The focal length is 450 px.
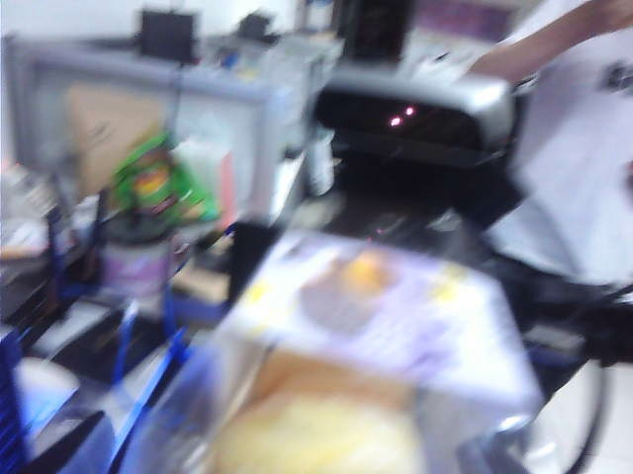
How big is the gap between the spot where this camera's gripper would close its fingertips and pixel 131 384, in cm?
62.6

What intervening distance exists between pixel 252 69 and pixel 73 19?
0.882m

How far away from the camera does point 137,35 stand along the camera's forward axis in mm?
1287

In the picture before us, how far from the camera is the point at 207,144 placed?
0.993 m

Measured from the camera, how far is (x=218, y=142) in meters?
1.039

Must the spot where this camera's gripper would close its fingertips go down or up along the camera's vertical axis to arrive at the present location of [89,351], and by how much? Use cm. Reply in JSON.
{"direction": "down", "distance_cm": 11.7}

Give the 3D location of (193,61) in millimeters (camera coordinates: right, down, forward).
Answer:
(-478, -641, 1637)

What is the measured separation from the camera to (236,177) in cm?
109.1

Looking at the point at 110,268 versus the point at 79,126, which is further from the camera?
the point at 79,126

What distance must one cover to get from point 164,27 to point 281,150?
26.42 inches

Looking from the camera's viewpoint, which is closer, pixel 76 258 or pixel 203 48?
pixel 76 258

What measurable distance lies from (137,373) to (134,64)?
68.9 centimetres

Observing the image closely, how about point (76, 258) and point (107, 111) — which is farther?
point (107, 111)

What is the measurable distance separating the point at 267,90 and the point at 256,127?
0.286 ft

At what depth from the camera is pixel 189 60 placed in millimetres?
1604

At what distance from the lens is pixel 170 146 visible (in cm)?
89.2

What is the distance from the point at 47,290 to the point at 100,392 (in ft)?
0.566

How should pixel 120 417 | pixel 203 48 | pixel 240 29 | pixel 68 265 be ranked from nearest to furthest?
pixel 120 417 → pixel 68 265 → pixel 203 48 → pixel 240 29

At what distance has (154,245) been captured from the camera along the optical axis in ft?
2.738

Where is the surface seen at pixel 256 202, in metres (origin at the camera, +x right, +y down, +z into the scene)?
(-0.169, -0.087, 1.106)

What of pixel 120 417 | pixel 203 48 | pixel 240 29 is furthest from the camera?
pixel 240 29

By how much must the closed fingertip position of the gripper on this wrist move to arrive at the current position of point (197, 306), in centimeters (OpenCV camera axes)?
(-20.0, 7.4, 64.1)

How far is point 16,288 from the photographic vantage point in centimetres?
65.9

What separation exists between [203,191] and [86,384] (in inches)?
19.21

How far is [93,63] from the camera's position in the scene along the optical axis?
100.5 centimetres

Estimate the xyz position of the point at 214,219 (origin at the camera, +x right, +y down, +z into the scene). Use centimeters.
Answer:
(-24.0, -4.0, 97.1)
